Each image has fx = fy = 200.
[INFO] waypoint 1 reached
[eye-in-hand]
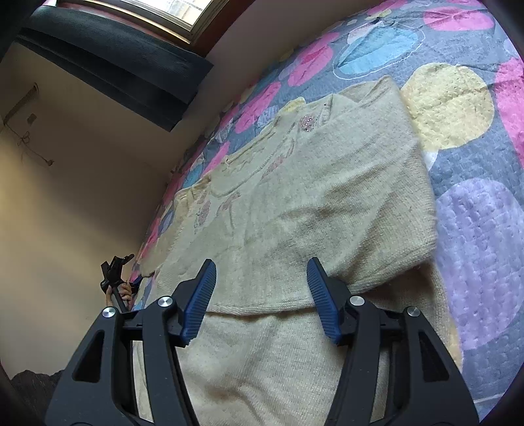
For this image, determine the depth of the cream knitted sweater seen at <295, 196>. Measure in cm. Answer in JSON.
{"answer_cm": 16.0}
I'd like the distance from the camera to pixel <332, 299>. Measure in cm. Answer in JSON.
{"answer_cm": 7.8}
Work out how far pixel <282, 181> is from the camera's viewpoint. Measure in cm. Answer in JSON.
{"answer_cm": 18.8}
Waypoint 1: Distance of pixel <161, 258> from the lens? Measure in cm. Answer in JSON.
{"answer_cm": 45.0}
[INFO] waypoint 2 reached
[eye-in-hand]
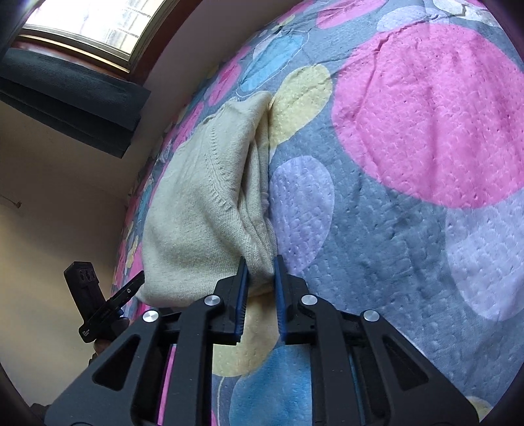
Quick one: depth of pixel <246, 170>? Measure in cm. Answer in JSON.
{"answer_cm": 16.0}
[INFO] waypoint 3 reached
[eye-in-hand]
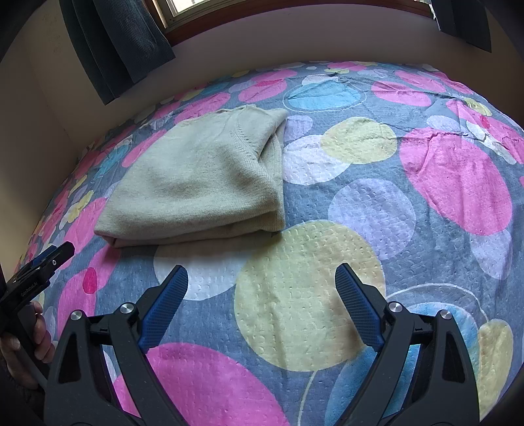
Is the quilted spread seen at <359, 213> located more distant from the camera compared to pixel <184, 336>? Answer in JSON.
{"answer": true}
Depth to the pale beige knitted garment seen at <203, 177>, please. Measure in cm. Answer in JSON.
{"answer_cm": 18.7}
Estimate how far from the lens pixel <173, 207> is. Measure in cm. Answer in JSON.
{"answer_cm": 17.1}
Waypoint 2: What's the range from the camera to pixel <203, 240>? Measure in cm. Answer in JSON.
{"answer_cm": 14.2}
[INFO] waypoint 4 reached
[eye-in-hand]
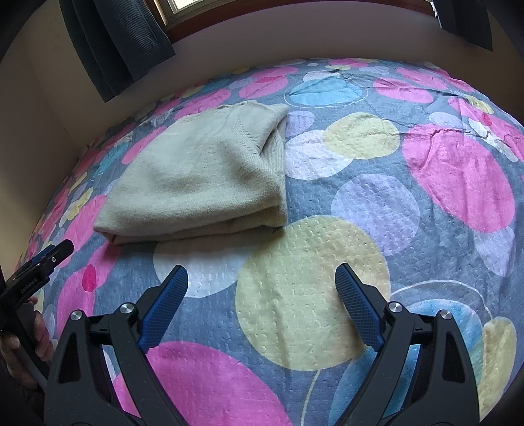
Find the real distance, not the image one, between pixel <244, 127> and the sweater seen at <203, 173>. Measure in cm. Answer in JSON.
{"answer_cm": 7.6}
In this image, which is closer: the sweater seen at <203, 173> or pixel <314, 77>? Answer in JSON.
{"answer": "sweater seen at <203, 173>"}
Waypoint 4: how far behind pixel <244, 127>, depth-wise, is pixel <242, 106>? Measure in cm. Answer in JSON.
{"answer_cm": 6.9}
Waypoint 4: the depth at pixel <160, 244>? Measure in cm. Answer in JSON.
{"answer_cm": 18.1}
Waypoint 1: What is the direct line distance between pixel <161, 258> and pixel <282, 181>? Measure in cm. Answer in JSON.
{"answer_cm": 40.0}
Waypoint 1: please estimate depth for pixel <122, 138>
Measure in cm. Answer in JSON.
{"answer_cm": 106.1}
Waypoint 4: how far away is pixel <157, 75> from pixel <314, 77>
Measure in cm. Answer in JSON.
{"answer_cm": 63.9}
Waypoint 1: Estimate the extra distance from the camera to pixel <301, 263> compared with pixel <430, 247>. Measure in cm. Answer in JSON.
{"answer_cm": 6.4}
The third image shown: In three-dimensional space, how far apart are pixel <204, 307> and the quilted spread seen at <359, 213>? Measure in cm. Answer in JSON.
{"answer_cm": 14.0}
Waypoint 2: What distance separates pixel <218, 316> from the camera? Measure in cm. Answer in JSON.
{"answer_cm": 7.5}
